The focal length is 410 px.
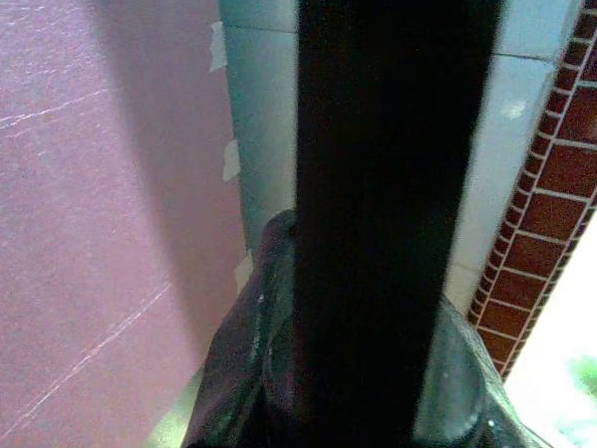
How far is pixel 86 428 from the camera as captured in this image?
30.6 centimetres

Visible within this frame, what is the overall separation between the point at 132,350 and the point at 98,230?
0.116 meters

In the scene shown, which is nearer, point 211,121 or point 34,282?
point 34,282

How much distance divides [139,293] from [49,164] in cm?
13.2

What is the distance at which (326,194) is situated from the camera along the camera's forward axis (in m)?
0.052

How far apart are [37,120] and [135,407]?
25.5 centimetres

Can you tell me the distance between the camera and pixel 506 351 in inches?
19.46

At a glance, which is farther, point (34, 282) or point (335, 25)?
point (34, 282)

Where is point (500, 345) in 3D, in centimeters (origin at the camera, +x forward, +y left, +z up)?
(49.3, -24.5, -14.7)

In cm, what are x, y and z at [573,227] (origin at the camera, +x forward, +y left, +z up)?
(37.9, -25.8, -0.3)

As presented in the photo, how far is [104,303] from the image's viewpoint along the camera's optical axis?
29.1 cm

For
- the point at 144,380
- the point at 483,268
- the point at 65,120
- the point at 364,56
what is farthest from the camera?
the point at 483,268

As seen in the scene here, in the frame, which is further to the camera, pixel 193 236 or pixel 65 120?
pixel 193 236

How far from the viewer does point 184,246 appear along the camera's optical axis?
0.365m

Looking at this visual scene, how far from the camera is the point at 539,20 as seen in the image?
1.023 ft

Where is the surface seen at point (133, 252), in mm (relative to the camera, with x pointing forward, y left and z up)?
(307, 123, -21)

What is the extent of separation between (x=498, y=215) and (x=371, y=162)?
16.05 inches

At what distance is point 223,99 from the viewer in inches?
14.44

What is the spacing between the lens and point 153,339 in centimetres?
35.4

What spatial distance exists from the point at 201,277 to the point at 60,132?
0.204 metres

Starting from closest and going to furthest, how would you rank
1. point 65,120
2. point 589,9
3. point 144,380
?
1. point 65,120
2. point 589,9
3. point 144,380

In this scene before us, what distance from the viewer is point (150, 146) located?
29.7cm

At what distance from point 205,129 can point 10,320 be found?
20.1 cm
